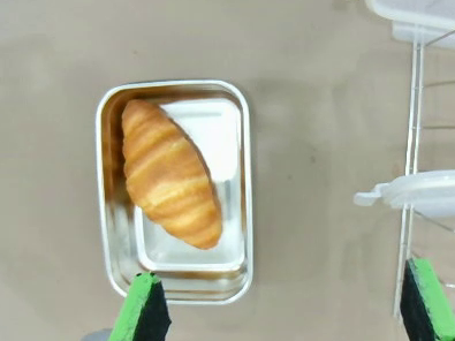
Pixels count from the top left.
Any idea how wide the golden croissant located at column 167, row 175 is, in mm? Close to 71 millimeters.
